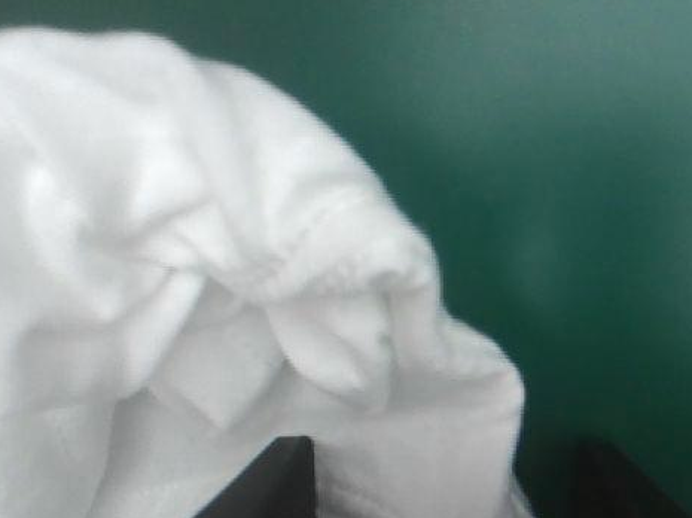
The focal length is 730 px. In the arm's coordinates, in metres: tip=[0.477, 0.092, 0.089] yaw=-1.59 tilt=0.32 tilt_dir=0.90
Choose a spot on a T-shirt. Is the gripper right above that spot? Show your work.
T-shirt: at (408, 469)
Spot straight below the gripper: (442, 492)
Gap right in the picture ~ -0.005 m
Gap up in the picture ~ 0.005 m
Picture right, in the arm's axes = (cos(yaw), sin(yaw)) = (cos(-1.59), sin(-1.59)) = (-0.019, -1.000)
Picture up, in the arm's axes = (-sin(yaw), cos(yaw)) = (1.000, -0.019)
Move = gap right * picture right + gap up * picture up = -0.005 * (-0.019, -1.000) + 0.005 * (1.000, -0.019) = (0.005, 0.005) m
New position = tip + move = (0.477, 0.092) + (0.005, 0.005) = (0.482, 0.097) m
Distance to move = sqrt(0.005**2 + 0.005**2) = 0.007 m
Lined up (within 0.02 m)? 0.007 < 0.02, so yes
